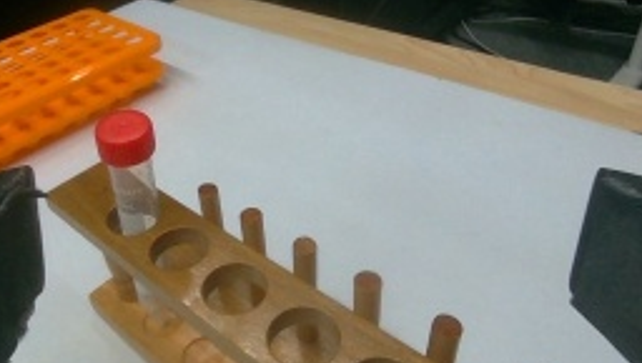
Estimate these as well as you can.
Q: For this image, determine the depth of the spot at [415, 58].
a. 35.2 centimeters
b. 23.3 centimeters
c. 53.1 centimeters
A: c. 53.1 centimeters
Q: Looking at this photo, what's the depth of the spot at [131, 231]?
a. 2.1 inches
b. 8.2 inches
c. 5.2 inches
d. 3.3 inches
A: b. 8.2 inches
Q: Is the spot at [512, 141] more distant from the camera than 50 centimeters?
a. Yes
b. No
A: b. No
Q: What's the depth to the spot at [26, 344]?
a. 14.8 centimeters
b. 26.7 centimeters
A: b. 26.7 centimeters
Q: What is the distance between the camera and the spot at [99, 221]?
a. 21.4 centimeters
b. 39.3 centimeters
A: a. 21.4 centimeters
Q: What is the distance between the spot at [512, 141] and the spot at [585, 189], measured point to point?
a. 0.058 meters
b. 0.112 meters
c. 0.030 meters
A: a. 0.058 meters
